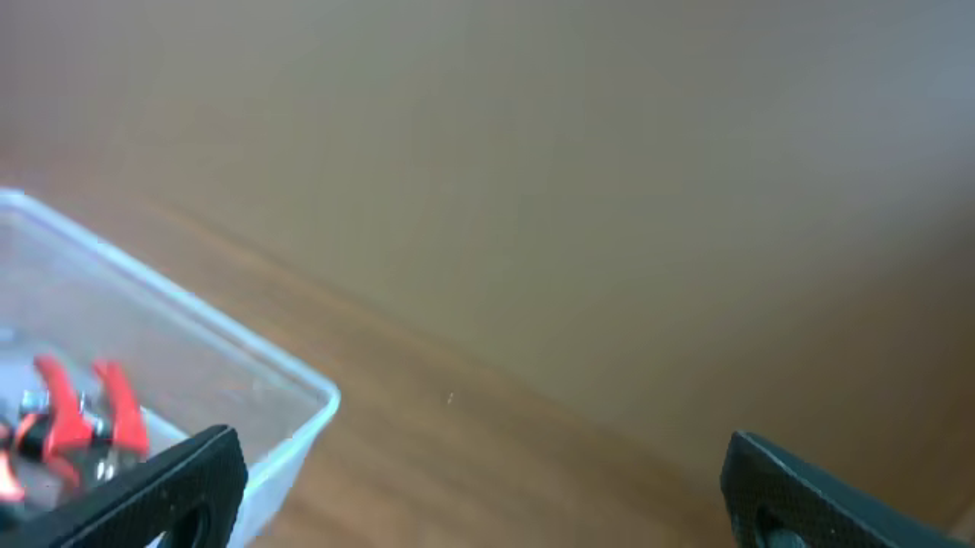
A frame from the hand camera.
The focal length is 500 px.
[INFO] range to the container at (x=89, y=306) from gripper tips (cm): 41.0
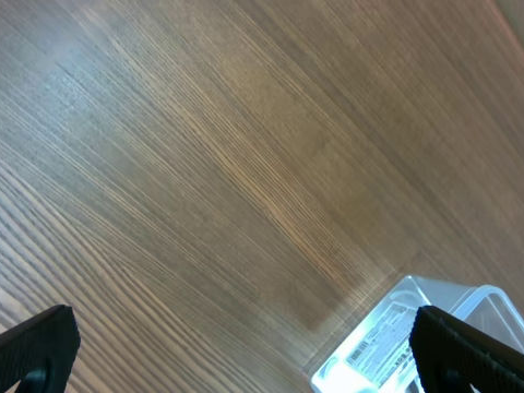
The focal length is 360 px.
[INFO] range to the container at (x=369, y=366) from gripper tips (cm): 26.4
